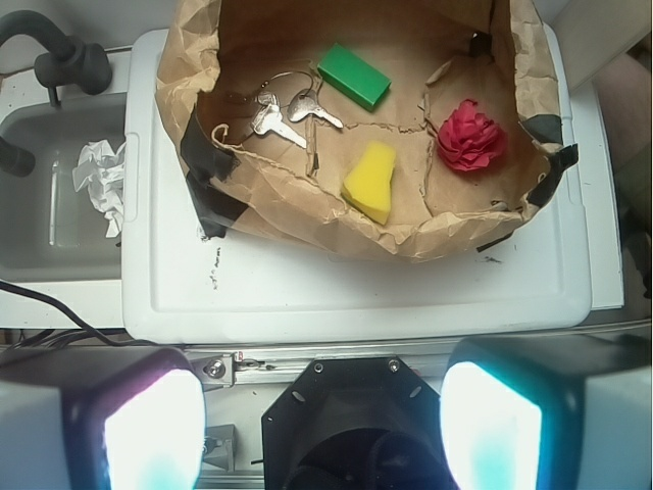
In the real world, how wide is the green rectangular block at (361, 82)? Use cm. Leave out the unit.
3.2

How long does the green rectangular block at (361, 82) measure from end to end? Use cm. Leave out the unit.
6.1

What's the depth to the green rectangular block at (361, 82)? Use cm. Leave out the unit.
28.6

